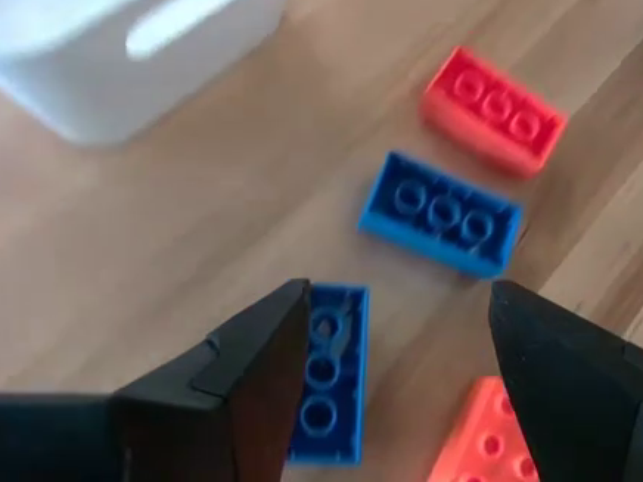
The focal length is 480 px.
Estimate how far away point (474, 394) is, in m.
0.199
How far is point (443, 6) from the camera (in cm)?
26.1
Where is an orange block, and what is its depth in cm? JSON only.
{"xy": [484, 454], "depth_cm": 17.9}
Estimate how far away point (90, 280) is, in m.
0.190
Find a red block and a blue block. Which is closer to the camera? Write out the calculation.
Red block: at (481, 108), depth ≈ 22.3 cm
Blue block: at (431, 214), depth ≈ 20.1 cm
Comparison: 20.1 < 22.3
Closer to the camera: blue block
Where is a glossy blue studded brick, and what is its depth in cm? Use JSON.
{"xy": [329, 420], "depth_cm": 17.4}
